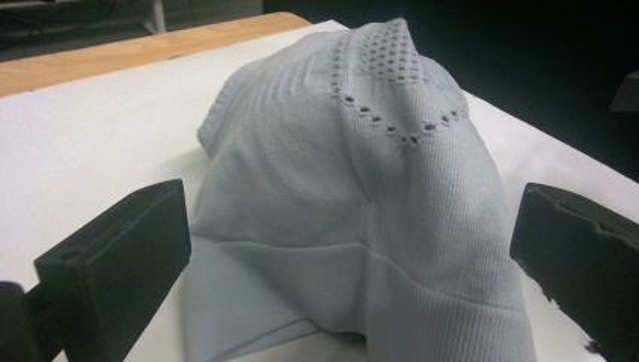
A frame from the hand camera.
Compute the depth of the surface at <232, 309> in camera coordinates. Roughly 0.178 meters.
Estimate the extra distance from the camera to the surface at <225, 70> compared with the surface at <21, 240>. Roughly 0.169 meters.
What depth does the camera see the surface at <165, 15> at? Roughly 1.801 meters.
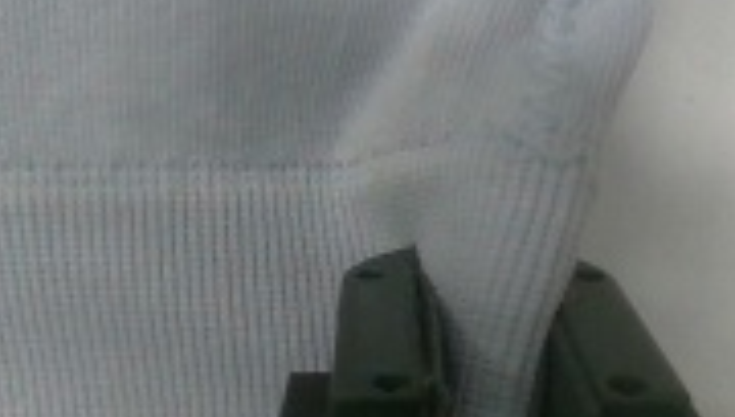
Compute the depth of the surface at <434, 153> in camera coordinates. Roughly 0.107 meters.
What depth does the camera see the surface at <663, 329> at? Roughly 0.130 meters.
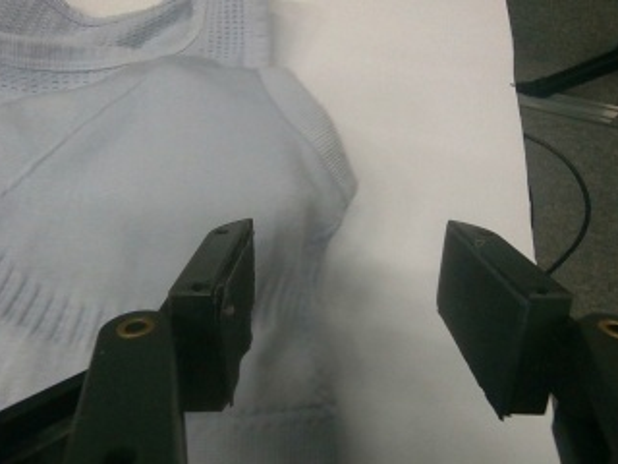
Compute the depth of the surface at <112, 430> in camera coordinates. Roughly 0.050 meters.
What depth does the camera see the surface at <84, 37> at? Roughly 0.223 meters.
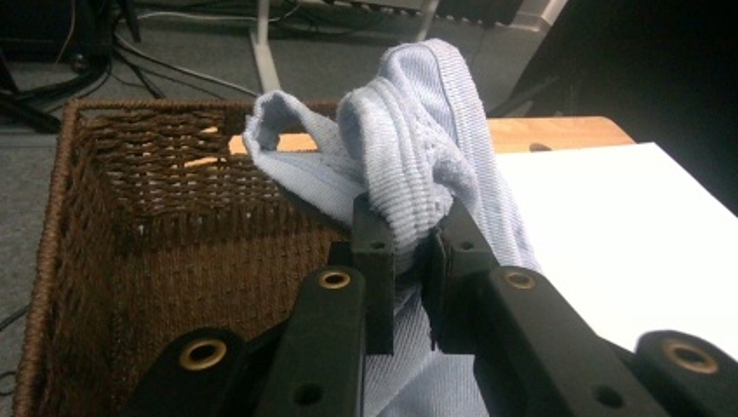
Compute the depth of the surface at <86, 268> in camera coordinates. Roughly 0.212 meters.
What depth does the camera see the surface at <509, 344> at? Roughly 0.061 meters.
